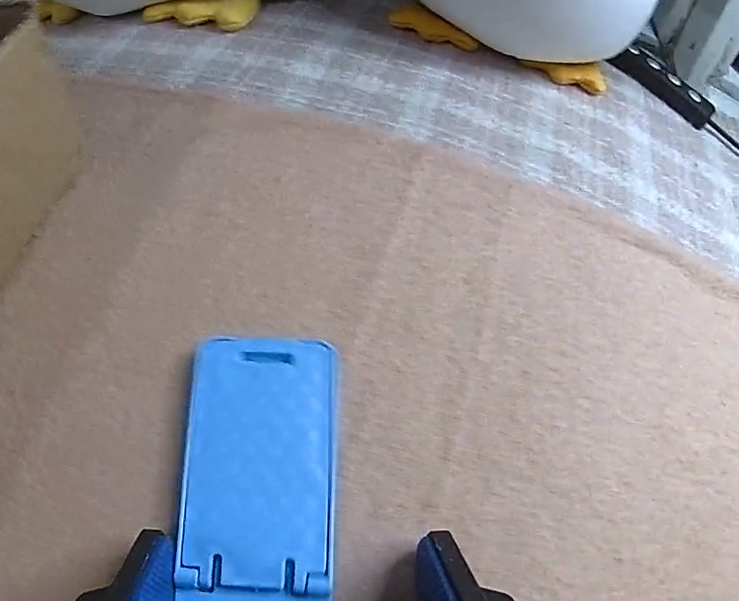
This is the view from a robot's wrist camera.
Is the surface at 337,373 nearer than 7.1 cm to the camera or not? Return a boolean. false
Which one's further back, the surface at 252,372 or the surface at 417,104? the surface at 417,104
Which one is deeper in the image, the surface at 260,12 or the surface at 280,199? the surface at 260,12
